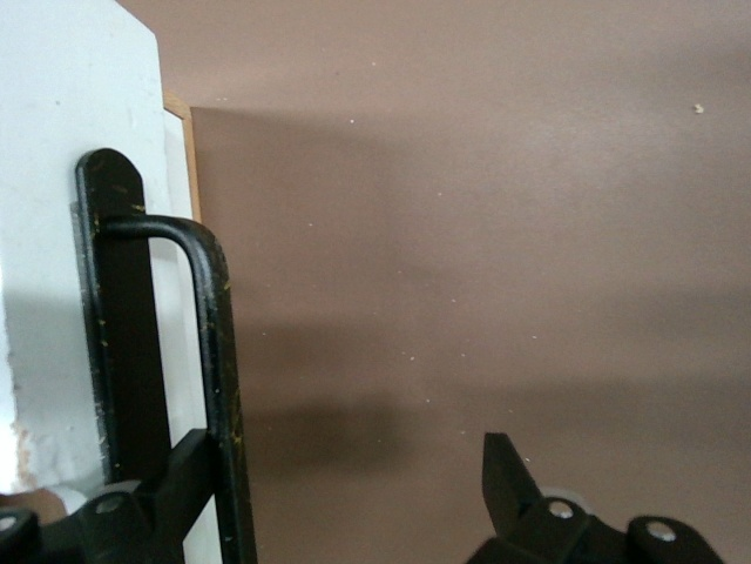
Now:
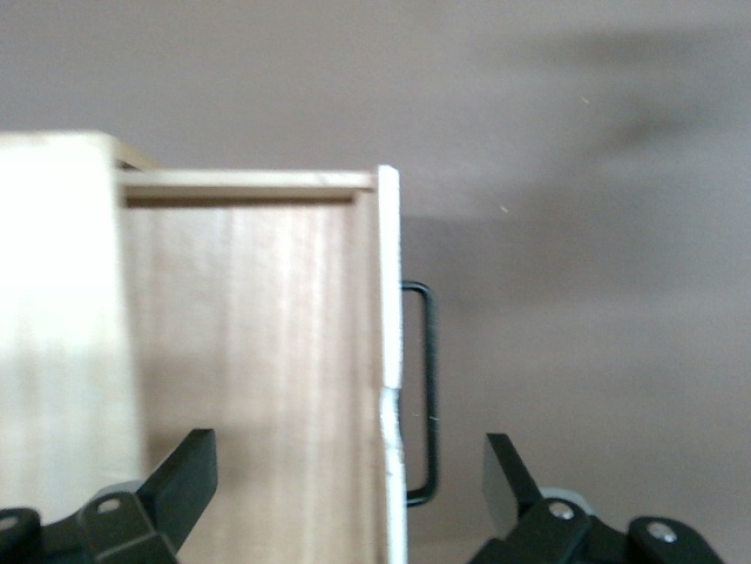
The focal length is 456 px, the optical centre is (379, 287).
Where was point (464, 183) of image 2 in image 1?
[620, 65]
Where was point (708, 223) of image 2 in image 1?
out of view
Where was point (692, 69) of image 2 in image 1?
out of view
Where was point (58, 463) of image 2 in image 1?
out of view
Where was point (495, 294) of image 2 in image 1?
[675, 261]
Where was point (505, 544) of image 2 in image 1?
on the gripper
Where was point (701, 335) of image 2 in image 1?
out of view
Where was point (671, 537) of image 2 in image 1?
on the gripper
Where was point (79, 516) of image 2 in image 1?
on the gripper
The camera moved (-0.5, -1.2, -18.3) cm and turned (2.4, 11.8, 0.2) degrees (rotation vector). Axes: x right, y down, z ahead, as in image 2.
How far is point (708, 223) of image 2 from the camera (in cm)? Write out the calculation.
Match in image 1: out of view, so can't triangulate
Depth ≈ 51.7 cm
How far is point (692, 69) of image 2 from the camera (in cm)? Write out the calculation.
Match in image 1: out of view, so can't triangulate
Depth ≈ 50.7 cm
